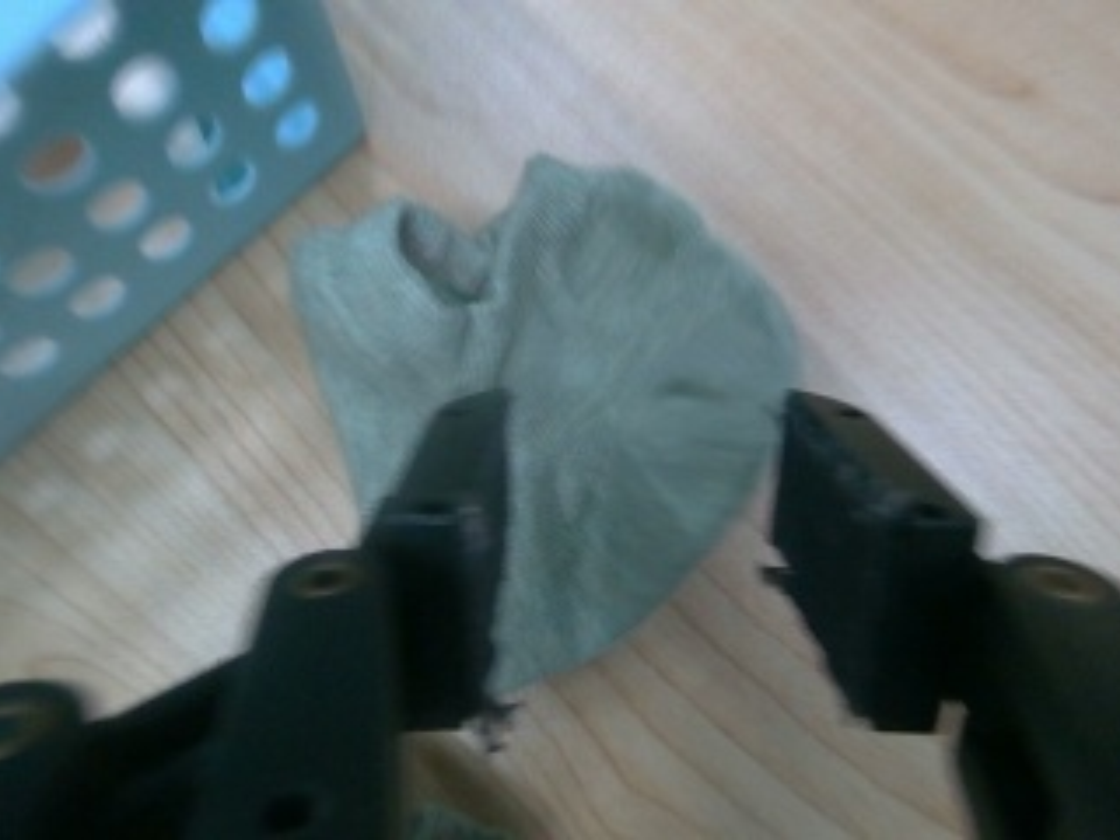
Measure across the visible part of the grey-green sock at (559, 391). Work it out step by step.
Real size ≈ 8.7 cm
Edges: (423, 206), (688, 567)
Apparent size = √((688 - 423)² + (567 - 206)²) = 448 px
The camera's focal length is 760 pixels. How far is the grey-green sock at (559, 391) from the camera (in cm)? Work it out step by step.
Distance = focal length × real size / apparent size = 760 × 8.7 / 448 = 14.8 cm
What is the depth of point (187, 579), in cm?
14.5
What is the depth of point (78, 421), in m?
0.15
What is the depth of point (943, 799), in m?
0.14
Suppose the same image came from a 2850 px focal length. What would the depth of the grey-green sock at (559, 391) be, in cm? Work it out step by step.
Distance = focal length × real size / apparent size = 2850 × 8.7 / 448 = 55.3 cm
